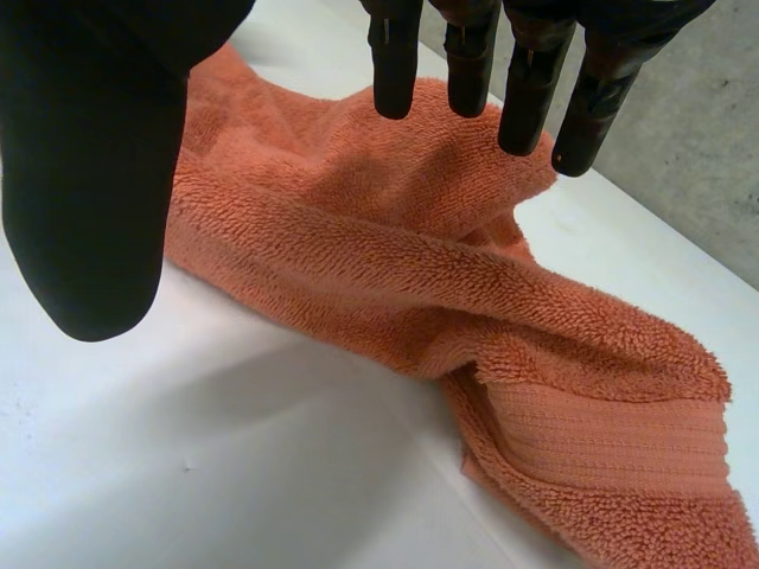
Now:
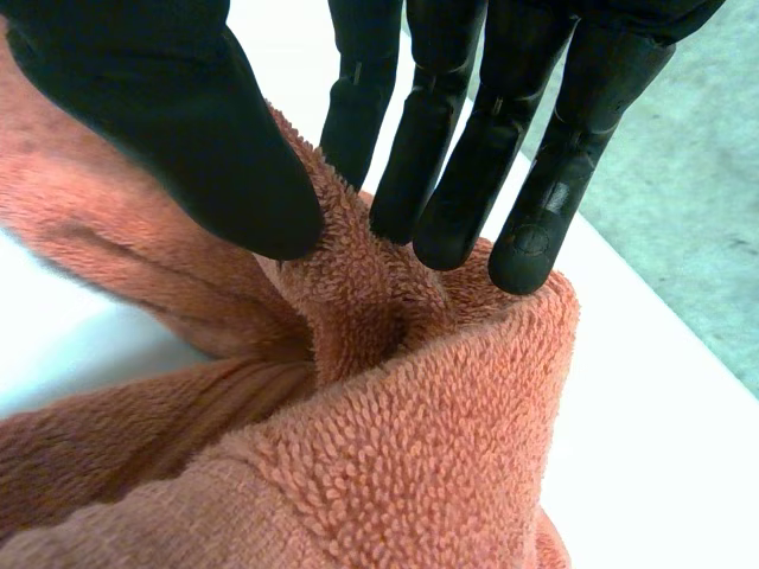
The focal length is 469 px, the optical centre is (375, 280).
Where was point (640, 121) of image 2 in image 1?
out of view
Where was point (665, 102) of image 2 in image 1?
out of view
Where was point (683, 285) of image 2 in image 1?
out of view
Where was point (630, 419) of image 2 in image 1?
out of view
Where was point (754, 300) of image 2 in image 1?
out of view
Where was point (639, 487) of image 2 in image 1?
out of view
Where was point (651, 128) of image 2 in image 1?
out of view
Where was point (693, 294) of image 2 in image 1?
out of view
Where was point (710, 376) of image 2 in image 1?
out of view
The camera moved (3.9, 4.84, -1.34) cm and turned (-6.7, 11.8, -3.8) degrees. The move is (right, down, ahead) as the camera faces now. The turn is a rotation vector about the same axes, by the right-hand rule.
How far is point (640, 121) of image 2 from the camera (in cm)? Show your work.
Match in image 1: out of view, so can't triangulate
Estimated depth ≈ 56.4 cm
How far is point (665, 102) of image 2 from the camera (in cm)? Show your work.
Match in image 1: out of view, so can't triangulate
Estimated depth ≈ 54.5 cm
